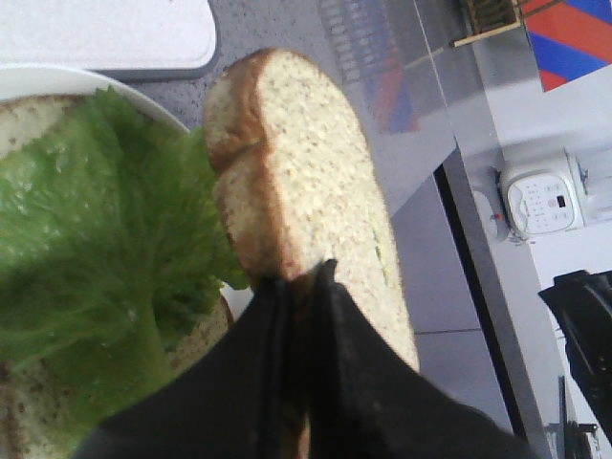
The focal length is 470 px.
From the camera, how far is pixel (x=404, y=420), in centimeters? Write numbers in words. Six centimetres
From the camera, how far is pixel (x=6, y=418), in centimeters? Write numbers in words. Fifteen centimetres
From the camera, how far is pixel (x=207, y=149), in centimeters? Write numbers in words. Thirteen centimetres
